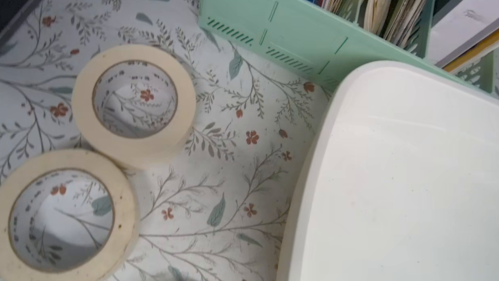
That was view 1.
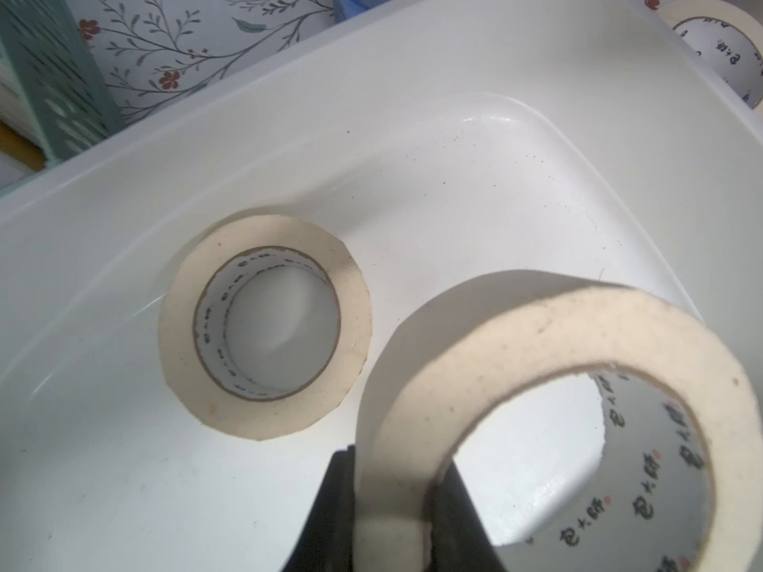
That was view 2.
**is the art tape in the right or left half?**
Right

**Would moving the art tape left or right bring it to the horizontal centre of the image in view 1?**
Right

